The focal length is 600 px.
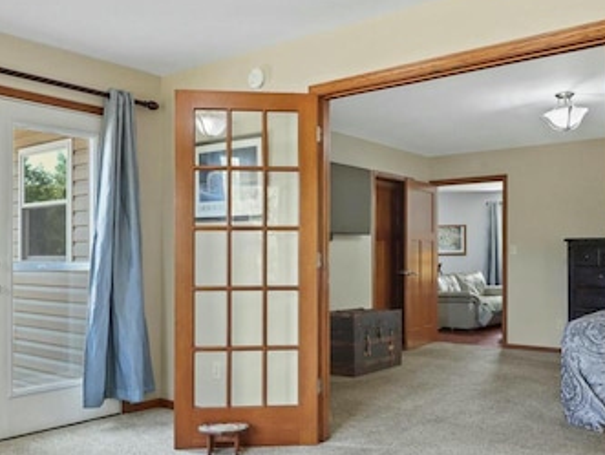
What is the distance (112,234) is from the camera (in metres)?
3.91

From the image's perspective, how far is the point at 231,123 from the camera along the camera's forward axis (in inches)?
143

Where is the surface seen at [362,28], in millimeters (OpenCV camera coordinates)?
(339, -1109, 3476)

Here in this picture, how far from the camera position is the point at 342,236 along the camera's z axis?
21.5 feet

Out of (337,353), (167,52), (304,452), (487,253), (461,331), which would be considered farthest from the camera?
(487,253)

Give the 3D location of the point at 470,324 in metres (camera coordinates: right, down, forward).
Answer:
(2.53, 1.47, 8.95)

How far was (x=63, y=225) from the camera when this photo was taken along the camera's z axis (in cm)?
395

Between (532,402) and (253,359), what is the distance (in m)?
2.25

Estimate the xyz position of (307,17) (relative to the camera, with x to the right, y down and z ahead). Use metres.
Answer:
(0.03, -1.15, 3.44)

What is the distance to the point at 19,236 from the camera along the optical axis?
147 inches

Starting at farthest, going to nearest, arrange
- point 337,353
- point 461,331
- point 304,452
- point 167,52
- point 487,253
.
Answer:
point 487,253
point 461,331
point 337,353
point 167,52
point 304,452

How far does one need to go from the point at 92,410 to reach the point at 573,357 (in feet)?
10.6

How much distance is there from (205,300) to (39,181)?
1.34 m

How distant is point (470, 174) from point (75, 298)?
5.30 m

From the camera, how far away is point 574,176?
6.95 m

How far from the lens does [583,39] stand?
2655mm

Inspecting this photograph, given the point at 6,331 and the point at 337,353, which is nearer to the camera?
the point at 6,331

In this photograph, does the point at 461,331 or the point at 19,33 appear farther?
the point at 461,331

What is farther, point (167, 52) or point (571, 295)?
point (571, 295)

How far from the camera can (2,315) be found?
359 cm

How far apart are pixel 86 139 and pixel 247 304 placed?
1601 millimetres

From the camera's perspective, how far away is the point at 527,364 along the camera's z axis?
6051mm

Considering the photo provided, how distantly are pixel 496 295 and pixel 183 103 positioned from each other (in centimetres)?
751
